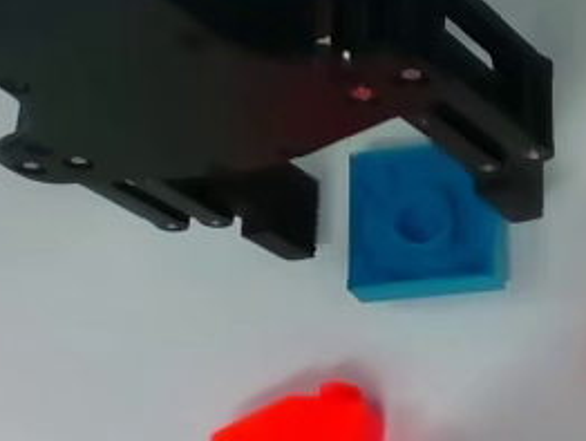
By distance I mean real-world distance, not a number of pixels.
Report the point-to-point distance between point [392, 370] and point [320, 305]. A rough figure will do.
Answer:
23 millimetres.
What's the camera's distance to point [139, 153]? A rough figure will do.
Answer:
233 millimetres.
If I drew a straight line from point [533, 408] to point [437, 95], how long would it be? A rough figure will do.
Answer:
84 millimetres.
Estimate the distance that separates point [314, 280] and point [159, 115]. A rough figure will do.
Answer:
92 millimetres.
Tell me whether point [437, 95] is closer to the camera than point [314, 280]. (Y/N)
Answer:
Y.
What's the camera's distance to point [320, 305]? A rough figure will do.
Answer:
299 millimetres.
